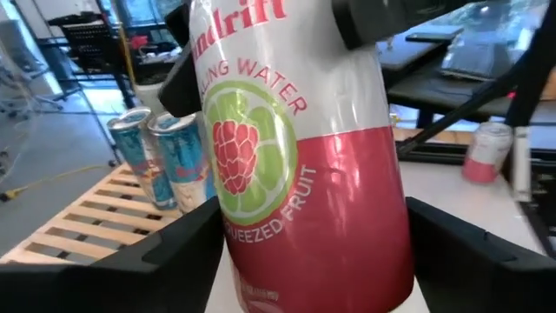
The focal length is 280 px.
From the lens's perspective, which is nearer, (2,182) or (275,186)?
(275,186)

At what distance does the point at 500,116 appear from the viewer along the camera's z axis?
763 millimetres

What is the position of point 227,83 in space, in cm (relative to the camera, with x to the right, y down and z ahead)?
(-1.5, -2.1, 7.8)

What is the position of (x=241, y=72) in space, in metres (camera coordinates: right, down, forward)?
(-0.011, -0.023, 0.076)

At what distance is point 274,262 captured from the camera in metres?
0.076

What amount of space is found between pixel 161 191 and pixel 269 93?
0.328 meters

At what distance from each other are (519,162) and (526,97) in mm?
130

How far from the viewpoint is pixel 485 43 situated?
1.134 m

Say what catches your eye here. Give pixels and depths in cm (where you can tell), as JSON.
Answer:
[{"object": "raspberry label", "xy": [235, 156], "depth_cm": 7.9}, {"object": "lid", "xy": [178, 123]}]

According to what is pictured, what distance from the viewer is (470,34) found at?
125.0cm

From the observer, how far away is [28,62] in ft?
11.602

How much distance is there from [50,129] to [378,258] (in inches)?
162.60

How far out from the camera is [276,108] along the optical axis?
2.91 inches

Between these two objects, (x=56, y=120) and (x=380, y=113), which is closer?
(x=380, y=113)

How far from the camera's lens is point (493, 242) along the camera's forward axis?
6.8 centimetres

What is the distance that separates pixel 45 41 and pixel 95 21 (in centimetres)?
217.1

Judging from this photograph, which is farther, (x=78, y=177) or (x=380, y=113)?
(x=78, y=177)

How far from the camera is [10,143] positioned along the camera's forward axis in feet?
9.864
